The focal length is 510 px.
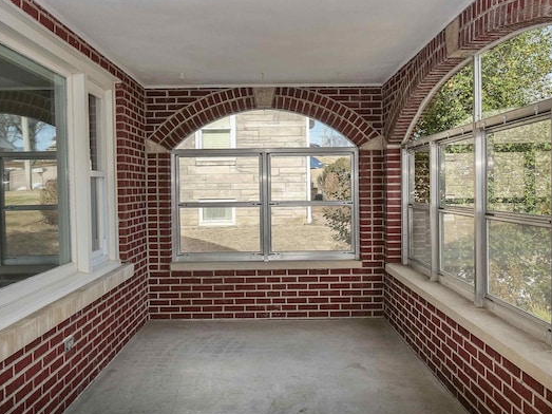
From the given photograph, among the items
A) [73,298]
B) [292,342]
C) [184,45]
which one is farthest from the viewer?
[292,342]

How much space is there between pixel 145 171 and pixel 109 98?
1.19 m

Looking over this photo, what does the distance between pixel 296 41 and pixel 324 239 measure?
102 inches

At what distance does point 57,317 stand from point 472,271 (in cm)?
296

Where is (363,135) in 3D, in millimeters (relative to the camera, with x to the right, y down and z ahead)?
(1008, -820, 5844)

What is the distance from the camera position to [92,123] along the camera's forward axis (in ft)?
15.0

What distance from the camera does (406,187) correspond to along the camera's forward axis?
5.54m

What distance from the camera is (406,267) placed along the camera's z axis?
541 cm

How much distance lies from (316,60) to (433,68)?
1152 millimetres

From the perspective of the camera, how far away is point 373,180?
5902 millimetres

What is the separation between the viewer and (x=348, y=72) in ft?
17.2

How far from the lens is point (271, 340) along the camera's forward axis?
5056 millimetres

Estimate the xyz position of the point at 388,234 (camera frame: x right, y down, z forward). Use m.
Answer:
(1.26, 0.31, 5.66)

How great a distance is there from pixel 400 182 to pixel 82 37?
3.48 meters

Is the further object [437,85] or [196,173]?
[196,173]

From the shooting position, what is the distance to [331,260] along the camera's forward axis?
5896 millimetres

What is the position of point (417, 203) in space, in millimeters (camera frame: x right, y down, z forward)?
(1452, -38, 5217)

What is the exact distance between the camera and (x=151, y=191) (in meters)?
5.89

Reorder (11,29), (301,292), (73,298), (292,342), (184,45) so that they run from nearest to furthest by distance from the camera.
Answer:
(11,29) → (73,298) → (184,45) → (292,342) → (301,292)

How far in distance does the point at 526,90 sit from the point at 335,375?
254 cm

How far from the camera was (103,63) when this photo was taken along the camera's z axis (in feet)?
14.6

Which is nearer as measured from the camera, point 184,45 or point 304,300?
point 184,45

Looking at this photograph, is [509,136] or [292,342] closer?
[509,136]
